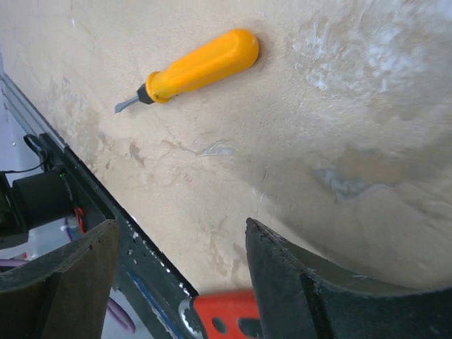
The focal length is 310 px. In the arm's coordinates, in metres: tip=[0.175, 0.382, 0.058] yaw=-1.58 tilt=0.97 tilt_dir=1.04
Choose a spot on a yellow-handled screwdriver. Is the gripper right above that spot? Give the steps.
Yellow-handled screwdriver: pixel (225, 56)
Where the gripper would land: (241, 202)
Gap right in the image ≈ -0.003 m
Gap up in the image ≈ 0.077 m
Image right, in the arm's axes = (cos(yaw), sin(yaw)) = (cos(-1.58), sin(-1.58)) = (-0.009, -1.000)
Image up, in the arm's axes = (-sin(yaw), cos(yaw)) = (1.000, -0.009)
Move = gap right · image right + gap up · image up = -0.003 · (-0.009, -1.000) + 0.077 · (1.000, -0.009) = (0.077, 0.002) m
Goal = tip + move = (0.175, 0.382) + (0.077, 0.002) = (0.252, 0.384) m
Length of the move = √(0.077² + 0.002²) = 0.077 m
Lined up (within 0.02 m)? 0.077 ≥ 0.02, so no
